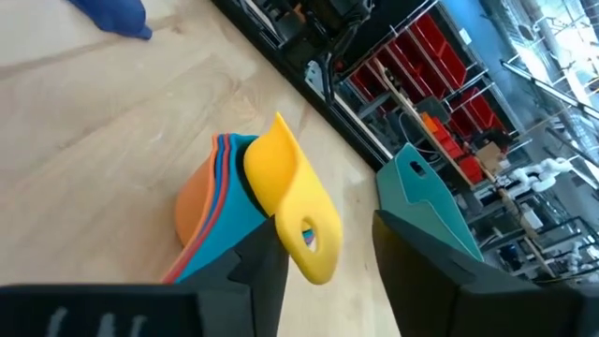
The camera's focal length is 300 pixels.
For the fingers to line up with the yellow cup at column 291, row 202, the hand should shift 1.4 cm left.
